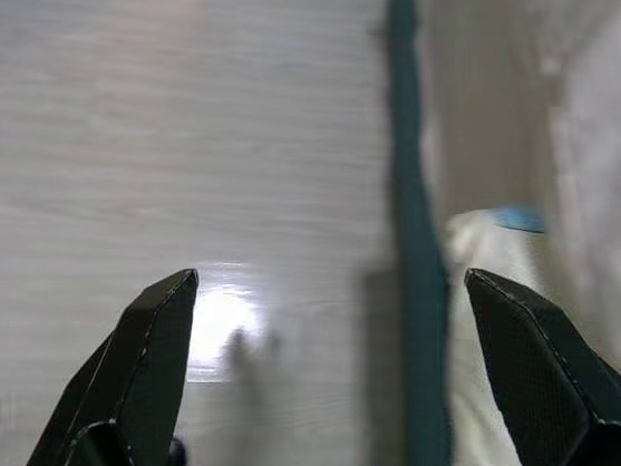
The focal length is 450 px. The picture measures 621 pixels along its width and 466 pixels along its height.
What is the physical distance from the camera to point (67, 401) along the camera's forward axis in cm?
6.8

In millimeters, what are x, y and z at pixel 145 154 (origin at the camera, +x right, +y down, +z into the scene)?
(-292, -140, 784)

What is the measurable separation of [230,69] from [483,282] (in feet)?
2.648

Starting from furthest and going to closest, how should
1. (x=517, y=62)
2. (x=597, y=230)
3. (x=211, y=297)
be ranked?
(x=211, y=297)
(x=517, y=62)
(x=597, y=230)

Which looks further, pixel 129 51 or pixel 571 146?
pixel 129 51

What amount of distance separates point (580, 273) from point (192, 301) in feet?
0.878

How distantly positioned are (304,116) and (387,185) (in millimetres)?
201

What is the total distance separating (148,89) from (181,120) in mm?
83

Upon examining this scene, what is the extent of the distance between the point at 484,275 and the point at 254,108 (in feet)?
2.516

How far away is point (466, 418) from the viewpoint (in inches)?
13.61

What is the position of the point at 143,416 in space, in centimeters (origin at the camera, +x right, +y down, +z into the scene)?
(-2.8, 3.0, 7.4)

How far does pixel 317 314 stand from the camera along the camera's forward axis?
75.6 cm

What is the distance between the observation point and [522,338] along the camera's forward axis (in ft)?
0.283

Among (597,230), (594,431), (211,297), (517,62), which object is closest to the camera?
(594,431)

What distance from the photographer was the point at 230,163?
0.802 metres

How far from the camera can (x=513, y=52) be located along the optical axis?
0.373 metres

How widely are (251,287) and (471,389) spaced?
0.453 m

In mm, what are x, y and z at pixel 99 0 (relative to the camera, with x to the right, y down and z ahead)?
(-391, -432, 813)

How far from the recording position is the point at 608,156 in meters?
0.279

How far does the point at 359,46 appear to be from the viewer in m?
0.871

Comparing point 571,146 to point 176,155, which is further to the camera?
point 176,155

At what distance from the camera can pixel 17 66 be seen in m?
0.785

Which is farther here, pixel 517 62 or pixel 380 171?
pixel 380 171
